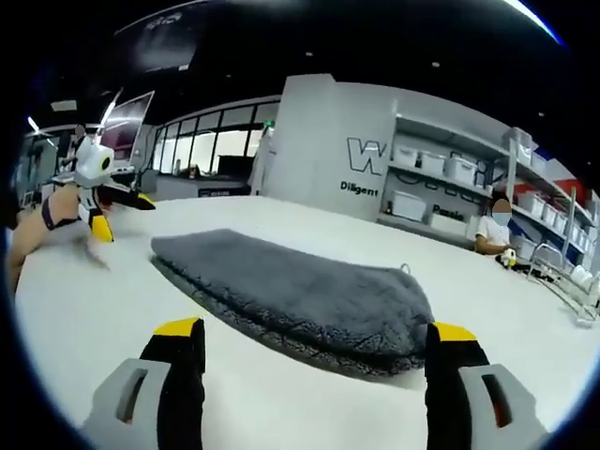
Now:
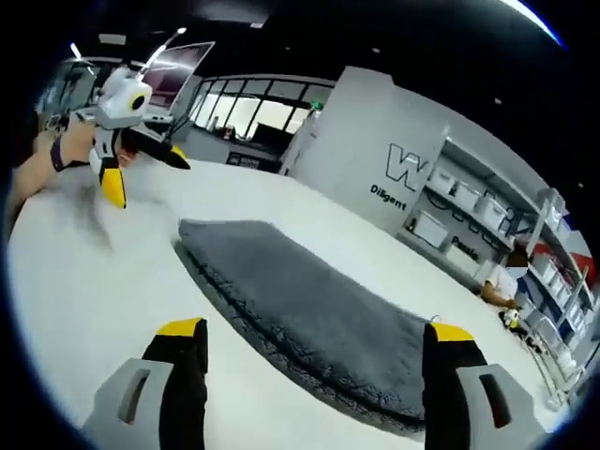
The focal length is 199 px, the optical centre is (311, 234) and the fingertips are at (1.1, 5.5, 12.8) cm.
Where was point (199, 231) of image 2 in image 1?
[169, 244]
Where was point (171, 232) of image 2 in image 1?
[146, 251]
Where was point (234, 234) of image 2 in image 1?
[202, 242]
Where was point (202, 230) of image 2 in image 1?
[171, 243]
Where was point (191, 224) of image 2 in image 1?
[161, 240]
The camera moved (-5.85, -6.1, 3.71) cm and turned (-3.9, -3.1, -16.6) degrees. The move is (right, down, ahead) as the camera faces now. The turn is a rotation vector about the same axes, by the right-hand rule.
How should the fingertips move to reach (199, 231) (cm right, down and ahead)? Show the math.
In image 1: (169, 244)
Lens distortion: too large to triangulate
Estimated depth ≈ 21.1 cm
Right of the camera ≈ -13.5 cm
Down from the camera ≈ -0.3 cm
Offset = (right, down, depth) − fingertips = (-13.5, -0.3, 21.1) − (1.1, 5.5, 12.8) = (-14.6, -5.8, 8.3) cm
Is that point where the fingertips would close? no
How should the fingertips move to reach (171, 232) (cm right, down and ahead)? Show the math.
In image 1: (146, 251)
Lens distortion: too large to triangulate
Estimated depth ≈ 21.9 cm
Right of the camera ≈ -19.0 cm
Down from the camera ≈ -0.2 cm
Offset = (right, down, depth) − fingertips = (-19.0, -0.2, 21.9) − (1.1, 5.5, 12.8) = (-20.1, -5.7, 9.1) cm
Is that point where the fingertips would close? no
